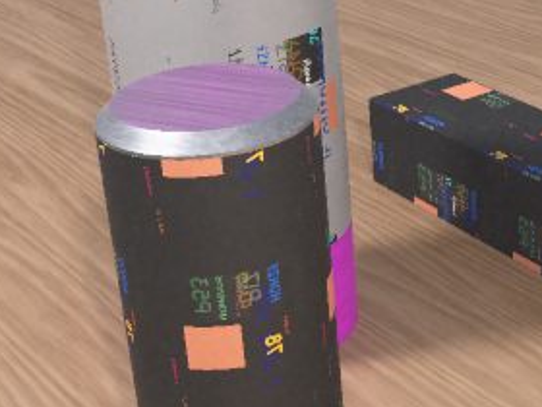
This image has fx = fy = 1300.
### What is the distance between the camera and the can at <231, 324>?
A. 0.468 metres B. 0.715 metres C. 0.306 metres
C. 0.306 metres

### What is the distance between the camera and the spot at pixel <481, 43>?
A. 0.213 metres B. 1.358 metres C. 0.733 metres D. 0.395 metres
C. 0.733 metres

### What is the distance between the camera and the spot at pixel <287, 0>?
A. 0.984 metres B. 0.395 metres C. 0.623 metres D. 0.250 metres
B. 0.395 metres

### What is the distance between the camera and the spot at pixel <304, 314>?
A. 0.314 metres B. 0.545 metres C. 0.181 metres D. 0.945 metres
A. 0.314 metres

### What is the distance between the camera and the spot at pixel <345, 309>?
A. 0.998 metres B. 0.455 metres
B. 0.455 metres

